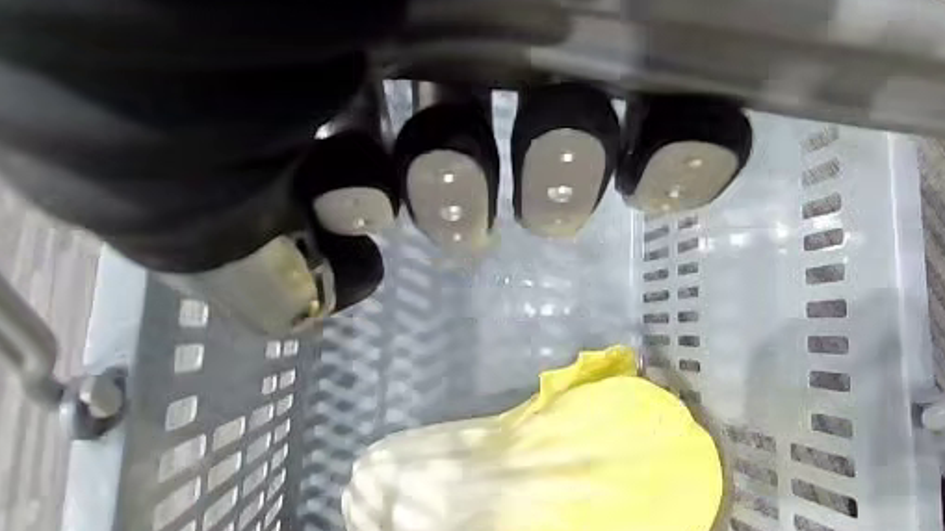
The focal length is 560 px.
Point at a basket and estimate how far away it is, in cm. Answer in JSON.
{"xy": [771, 303], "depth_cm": 23.1}
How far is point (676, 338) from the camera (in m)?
0.32
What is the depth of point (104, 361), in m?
0.15
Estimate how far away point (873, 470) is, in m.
0.17
